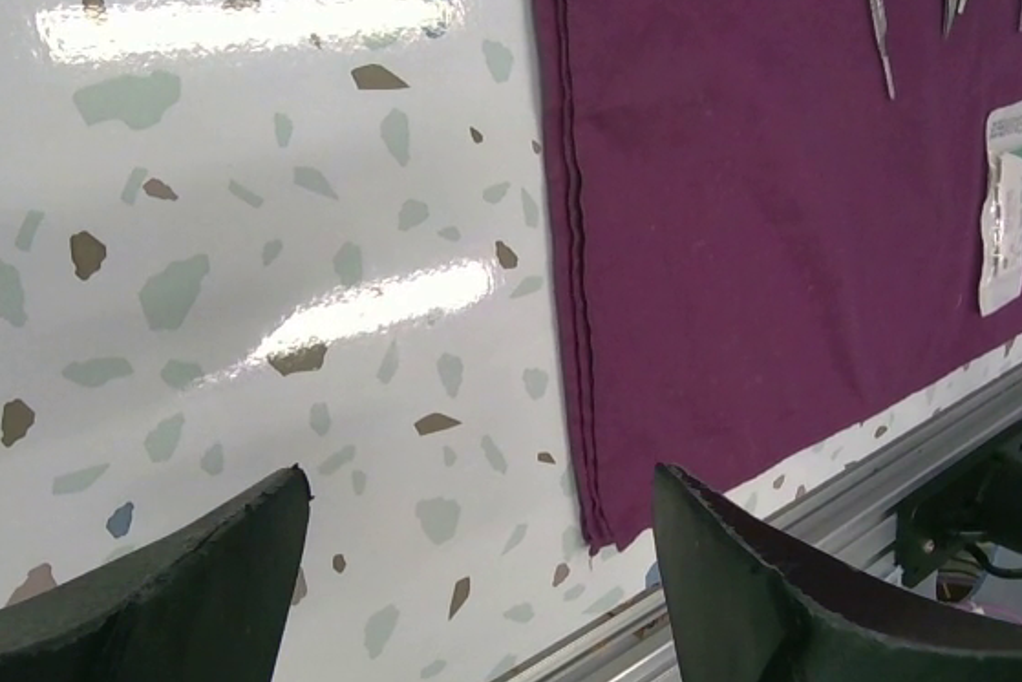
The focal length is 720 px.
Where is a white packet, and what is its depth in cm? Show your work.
Pixel: (1006, 216)
Opposite edges: (992, 312), (1016, 103)
Size in pixels = sqrt((1016 - 992)^2 + (312 - 103)^2) = 210 px
Real size ≈ 13.1 cm
Depth = focal length * real size / size in pixels = 720 * 13.1 / 210 = 44.9 cm
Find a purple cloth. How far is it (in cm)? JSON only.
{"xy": [766, 222], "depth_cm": 32.8}
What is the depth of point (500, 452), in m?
0.28
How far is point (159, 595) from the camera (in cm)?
8.4
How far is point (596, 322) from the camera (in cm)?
28.4
